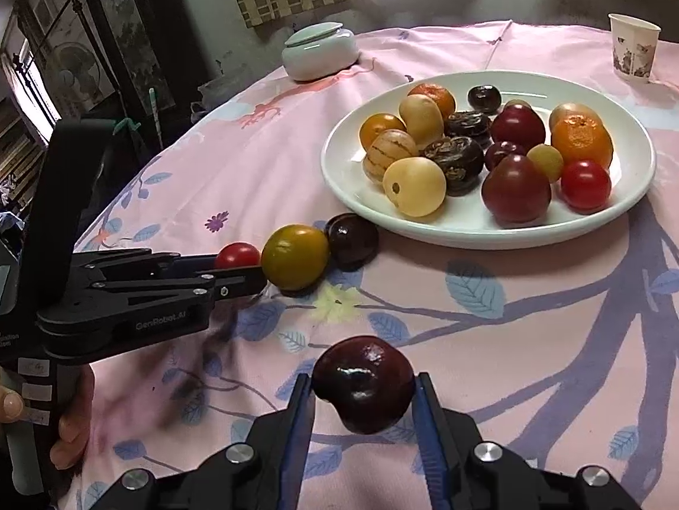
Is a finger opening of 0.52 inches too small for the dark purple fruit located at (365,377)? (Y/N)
Y.

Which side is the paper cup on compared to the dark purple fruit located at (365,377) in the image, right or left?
Right.

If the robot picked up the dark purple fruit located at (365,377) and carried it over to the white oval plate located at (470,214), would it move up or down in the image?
Up.

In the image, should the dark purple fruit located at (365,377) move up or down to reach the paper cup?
Up.

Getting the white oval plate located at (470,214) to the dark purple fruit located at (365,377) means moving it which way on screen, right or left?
Left.

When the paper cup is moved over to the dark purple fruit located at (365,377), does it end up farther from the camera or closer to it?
Closer.

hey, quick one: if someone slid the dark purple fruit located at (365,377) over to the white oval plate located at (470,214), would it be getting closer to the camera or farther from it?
Farther.

